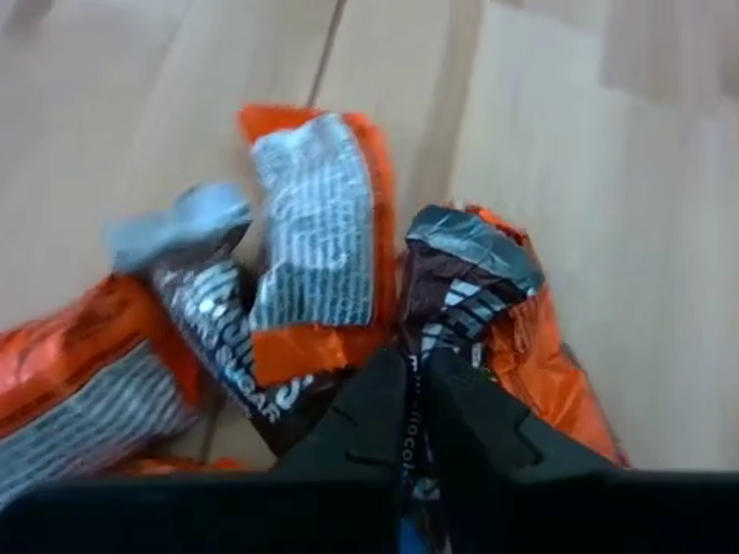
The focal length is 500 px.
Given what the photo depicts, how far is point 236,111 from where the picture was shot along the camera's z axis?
14.0 cm

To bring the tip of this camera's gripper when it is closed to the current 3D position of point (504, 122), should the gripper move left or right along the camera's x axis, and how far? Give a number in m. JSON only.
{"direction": "right", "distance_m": 0.031}

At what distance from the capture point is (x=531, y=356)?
0.370ft

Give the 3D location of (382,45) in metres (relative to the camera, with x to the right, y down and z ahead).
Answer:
(0.004, -0.072, 0.155)

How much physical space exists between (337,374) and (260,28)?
0.359ft

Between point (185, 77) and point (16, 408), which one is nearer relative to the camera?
point (16, 408)

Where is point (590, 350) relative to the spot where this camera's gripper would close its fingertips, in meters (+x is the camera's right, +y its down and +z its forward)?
(0.050, 0.000, 0.027)

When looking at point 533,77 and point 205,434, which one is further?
point 533,77

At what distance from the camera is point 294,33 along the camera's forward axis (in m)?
0.151

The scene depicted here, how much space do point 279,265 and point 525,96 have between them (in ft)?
0.339

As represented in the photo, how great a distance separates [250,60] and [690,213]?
0.469 ft

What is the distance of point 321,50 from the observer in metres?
0.151

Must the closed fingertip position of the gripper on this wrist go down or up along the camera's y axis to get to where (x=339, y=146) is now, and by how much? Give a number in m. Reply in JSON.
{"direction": "up", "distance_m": 0.050}

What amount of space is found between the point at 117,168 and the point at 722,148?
0.617ft

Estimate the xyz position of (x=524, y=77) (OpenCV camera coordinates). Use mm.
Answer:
(50, -64, 160)

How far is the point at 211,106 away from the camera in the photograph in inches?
5.50

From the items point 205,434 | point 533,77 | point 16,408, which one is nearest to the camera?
point 16,408

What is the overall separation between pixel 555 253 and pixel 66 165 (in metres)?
0.134

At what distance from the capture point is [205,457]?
4.45 inches

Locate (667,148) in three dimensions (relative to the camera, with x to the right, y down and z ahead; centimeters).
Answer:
(9.7, -4.2, 16.1)

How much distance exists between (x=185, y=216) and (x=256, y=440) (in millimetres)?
54

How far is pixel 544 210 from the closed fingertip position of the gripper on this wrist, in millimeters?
69

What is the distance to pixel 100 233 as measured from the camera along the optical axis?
12.5 centimetres

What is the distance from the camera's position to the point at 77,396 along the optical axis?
95 mm

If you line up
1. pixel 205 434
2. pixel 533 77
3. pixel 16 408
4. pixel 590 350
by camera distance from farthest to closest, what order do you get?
pixel 533 77, pixel 590 350, pixel 205 434, pixel 16 408

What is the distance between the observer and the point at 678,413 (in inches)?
5.32

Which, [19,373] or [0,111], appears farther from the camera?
[0,111]
